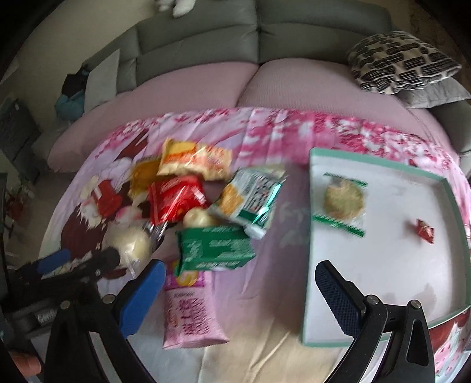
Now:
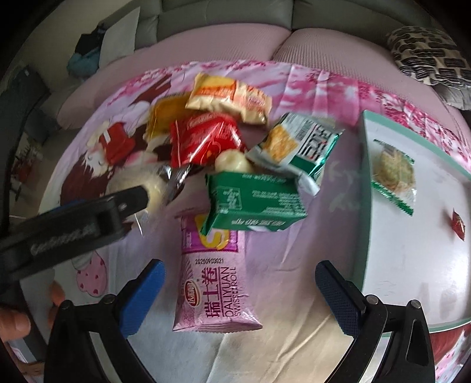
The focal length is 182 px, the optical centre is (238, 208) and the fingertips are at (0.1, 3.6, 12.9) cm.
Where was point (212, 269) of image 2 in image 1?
[186, 300]
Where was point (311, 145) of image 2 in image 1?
[255, 198]
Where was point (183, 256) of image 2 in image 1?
[165, 292]
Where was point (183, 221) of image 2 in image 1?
[165, 265]
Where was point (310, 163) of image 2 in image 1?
[253, 214]
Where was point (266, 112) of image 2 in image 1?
[225, 167]
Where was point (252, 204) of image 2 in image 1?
[209, 252]
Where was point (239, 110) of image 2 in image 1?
[201, 171]
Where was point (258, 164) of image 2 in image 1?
[216, 218]
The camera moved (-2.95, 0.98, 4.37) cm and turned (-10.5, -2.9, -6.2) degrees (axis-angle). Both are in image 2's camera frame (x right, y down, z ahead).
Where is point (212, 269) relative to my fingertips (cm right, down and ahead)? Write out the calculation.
Same point in image 1: (186, 300)
Lens distortion: too large to triangulate
Depth ≈ 11.5 cm
Right of the camera ≈ -1.7 cm
Down from the camera ≈ 4.1 cm
Offset = (right, down, depth) - fingertips = (-1.7, 4.1, 11.5) - (0.1, 3.6, 12.9) = (-1.8, 0.5, -1.4) cm
Would closing now pinch that exact spot? yes
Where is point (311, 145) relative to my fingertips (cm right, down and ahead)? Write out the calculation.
Same point in image 1: (255, 198)
Lens distortion: too large to triangulate
Depth ≈ 13.1 cm
Right of the camera ≈ 5.8 cm
Down from the camera ≈ -5.0 cm
Offset = (right, down, depth) - fingertips = (5.8, -5.0, 13.1) - (0.1, 3.6, 12.9) = (5.7, -8.6, 0.2) cm
Would closing now pinch that exact spot? no
